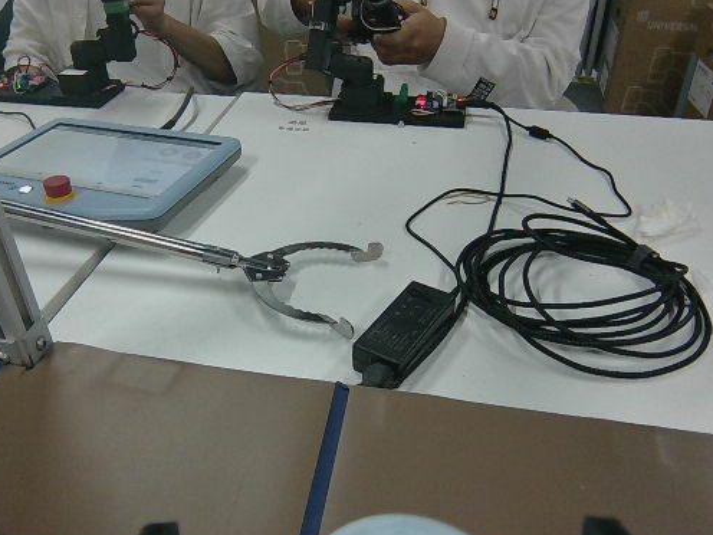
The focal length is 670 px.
Query: Would you say the point at (x=25, y=370) sits under 40 inches away from the camera? Answer yes or no.
Result: yes
Query: Would you say the point at (x=22, y=423) sits under 8 inches away from the camera? Answer yes or no.
Result: no
Query: Would you say the point at (x=706, y=5) sits under 40 inches away from the camera? Answer yes or no.
Result: no
